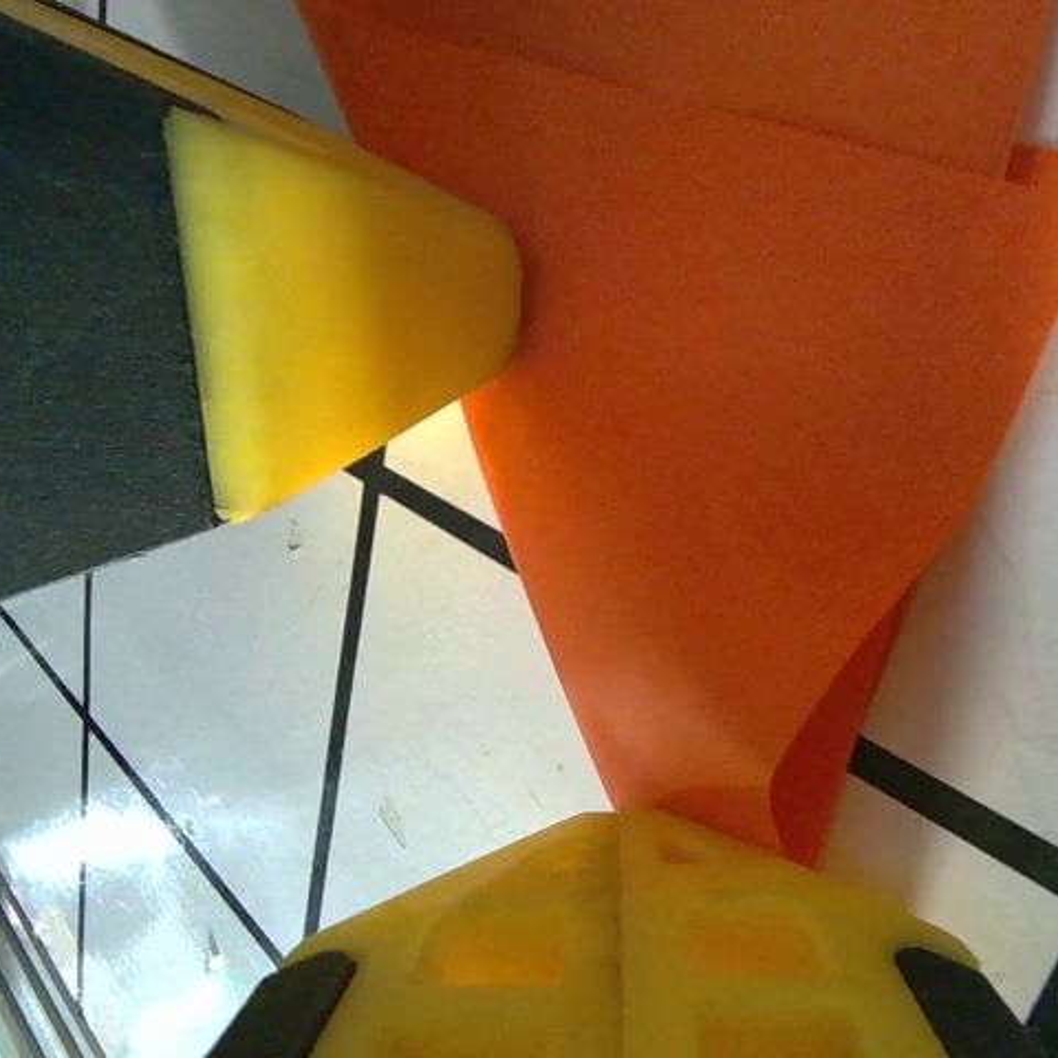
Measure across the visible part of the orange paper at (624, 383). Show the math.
Actual span ≈ 6.0 cm
Edges: (551, 654), (699, 108)
Span in the image = √((699 − 551)² + (654 − 108)²) = 566 px
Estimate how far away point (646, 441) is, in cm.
8.9
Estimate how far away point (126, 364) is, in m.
0.07
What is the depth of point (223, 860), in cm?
17.4
